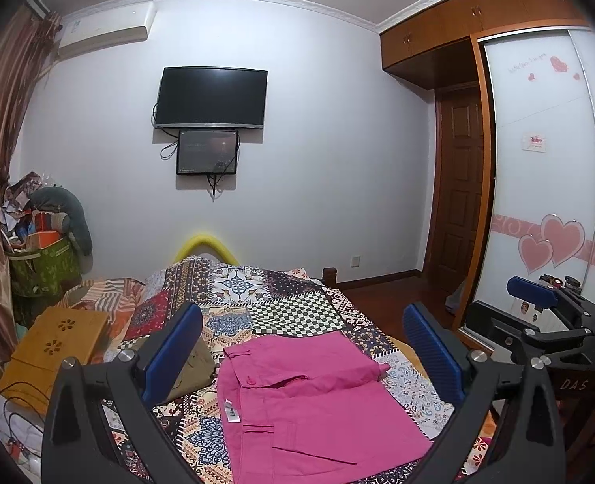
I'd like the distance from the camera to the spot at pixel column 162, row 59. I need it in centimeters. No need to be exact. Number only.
114
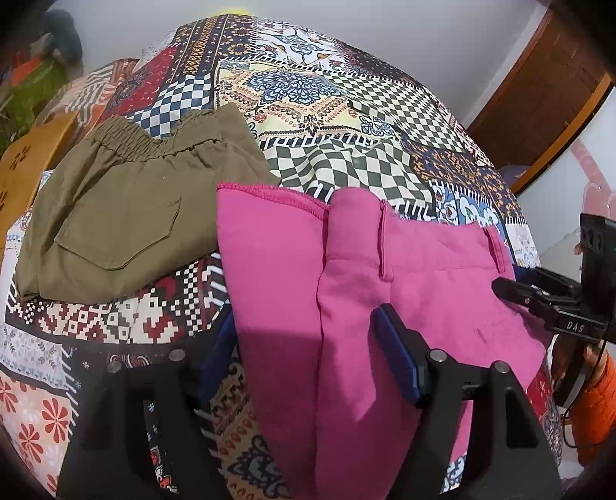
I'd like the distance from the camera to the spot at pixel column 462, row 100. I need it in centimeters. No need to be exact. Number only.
148
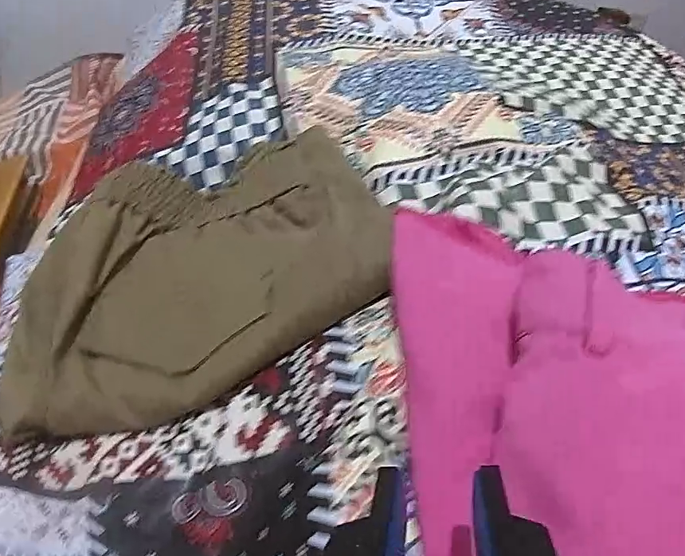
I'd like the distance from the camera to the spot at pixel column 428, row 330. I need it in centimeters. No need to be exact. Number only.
19
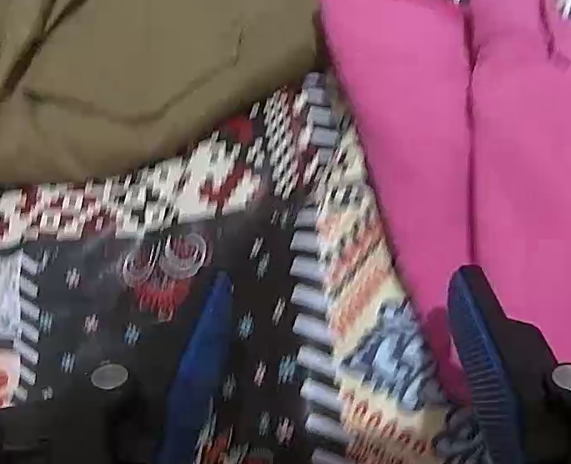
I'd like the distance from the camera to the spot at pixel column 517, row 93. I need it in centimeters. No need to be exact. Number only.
16
